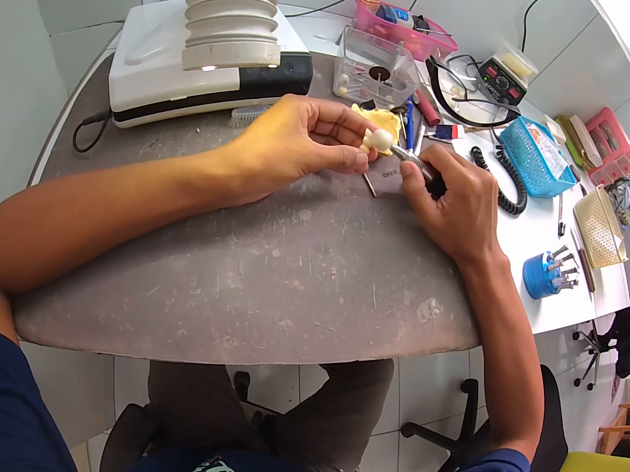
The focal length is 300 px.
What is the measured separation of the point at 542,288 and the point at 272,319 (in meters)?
0.341

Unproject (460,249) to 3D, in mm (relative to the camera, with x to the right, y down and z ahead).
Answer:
(137, 9, 252)

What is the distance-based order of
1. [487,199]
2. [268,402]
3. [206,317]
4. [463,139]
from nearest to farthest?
[206,317]
[487,199]
[463,139]
[268,402]

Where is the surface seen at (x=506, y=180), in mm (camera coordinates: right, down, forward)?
(303, -97, 391)

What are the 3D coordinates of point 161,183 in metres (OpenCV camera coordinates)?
(-0.101, -0.037, 0.175)

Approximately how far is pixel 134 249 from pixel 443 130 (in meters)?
0.380

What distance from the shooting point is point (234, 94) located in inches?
9.59

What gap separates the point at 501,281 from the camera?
247 mm

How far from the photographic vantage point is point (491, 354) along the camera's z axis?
0.249 m

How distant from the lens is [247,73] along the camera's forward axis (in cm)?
23.5

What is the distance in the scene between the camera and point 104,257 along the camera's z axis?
7.51 inches

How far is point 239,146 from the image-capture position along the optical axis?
0.632 feet

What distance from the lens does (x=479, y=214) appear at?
0.234 m

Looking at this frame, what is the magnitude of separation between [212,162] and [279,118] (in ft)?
0.201

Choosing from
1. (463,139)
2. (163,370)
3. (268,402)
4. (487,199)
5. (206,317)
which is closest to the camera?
(206,317)

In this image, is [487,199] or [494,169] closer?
[487,199]

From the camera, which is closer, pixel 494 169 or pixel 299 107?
pixel 299 107

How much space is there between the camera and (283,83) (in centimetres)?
25.4

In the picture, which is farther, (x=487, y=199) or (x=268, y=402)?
(x=268, y=402)

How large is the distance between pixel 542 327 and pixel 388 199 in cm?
28.8

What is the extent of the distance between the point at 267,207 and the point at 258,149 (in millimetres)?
64

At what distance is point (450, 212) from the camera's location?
0.789 ft

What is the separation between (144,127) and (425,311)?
324 mm
